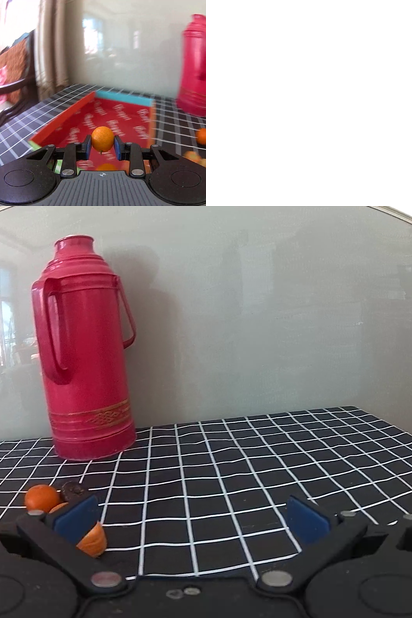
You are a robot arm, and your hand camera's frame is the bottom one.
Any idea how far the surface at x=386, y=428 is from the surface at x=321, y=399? Roughly 0.180 meters.
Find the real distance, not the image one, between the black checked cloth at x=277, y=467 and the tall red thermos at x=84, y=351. Estimated: 0.323 meters.
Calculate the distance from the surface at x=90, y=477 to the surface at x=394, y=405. roughly 0.758 meters
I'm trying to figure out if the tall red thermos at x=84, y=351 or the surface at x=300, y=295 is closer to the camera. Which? Pretty sure it's the tall red thermos at x=84, y=351.
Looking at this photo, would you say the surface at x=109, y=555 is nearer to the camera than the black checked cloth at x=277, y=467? yes
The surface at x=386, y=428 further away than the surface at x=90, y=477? yes
